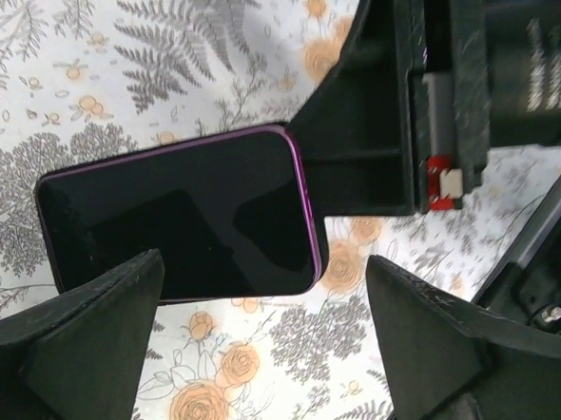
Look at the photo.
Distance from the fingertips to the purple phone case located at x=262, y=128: 54 mm.
